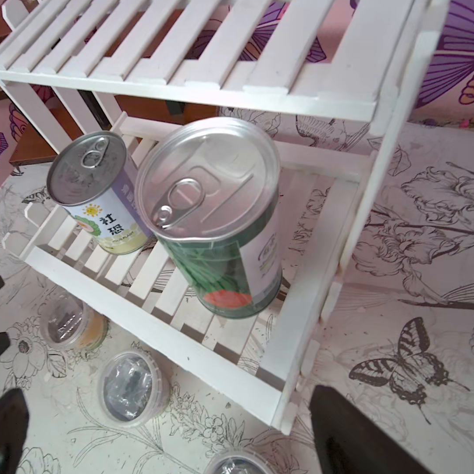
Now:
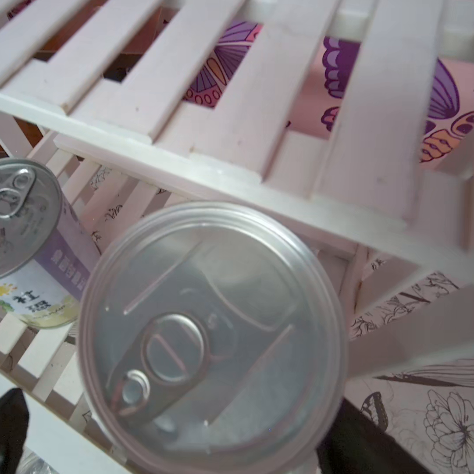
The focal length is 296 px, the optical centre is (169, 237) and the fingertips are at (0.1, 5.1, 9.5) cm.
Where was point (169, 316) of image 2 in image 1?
[183, 180]
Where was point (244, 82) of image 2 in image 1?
[216, 40]
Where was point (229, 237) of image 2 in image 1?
[215, 138]
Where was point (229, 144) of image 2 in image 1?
[204, 73]
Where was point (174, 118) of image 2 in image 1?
[179, 69]
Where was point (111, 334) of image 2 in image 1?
[152, 193]
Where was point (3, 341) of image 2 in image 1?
[94, 264]
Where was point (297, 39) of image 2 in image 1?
[251, 8]
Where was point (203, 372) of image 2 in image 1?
[201, 201]
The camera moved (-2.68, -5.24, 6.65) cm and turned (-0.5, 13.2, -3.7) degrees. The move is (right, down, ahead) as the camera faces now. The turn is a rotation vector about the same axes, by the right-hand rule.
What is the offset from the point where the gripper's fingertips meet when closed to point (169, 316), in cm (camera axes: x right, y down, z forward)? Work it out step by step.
In image 1: (183, 180)
Lens distortion: small, but non-square pixels can throw off triangulation
Depth ~ 8.8 cm
Right of the camera = (x - centre x) * depth / focal length = (169 - 169) * 8.8 / 296 = 0.0 cm
Down from the camera = (y - centre y) * depth / focal length = (316 - 237) * 8.8 / 296 = 2.3 cm
From the fingertips = (right, down, depth) - fingertips = (0.0, 2.3, 8.8) - (0.1, 5.1, 9.5) = (-0.1, -2.8, -0.7) cm
Would the fingertips close on that exact spot? no
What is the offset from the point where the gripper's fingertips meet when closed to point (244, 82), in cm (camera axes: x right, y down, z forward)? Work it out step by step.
In image 1: (216, 40)
Lens distortion: small
Corrected for the turn = (216, 40) rotated by (0.5, -13.2, 3.7) degrees = (160, 40)
Disparity in x = 160 - 244 = -84 px
Pixels from centre = 160 - 169 = -9 px
Depth = (focal length * move right - pixels from centre * move ahead) / disparity = (296 * (-2.68) - (-9) * 6.65) / (-84) = (-793.28 - (-59.85)) / (-84) = -733.43 / (-84) = 8.7 cm
Right of the camera ~ 2.2 cm
Down from the camera ~ -4.3 cm
From the fingertips = (right, down, depth) - fingertips = (2.2, -4.3, 8.7) - (0.1, 5.1, 9.5) = (2.1, -9.4, -0.8) cm
Would the fingertips close on that exact spot? no
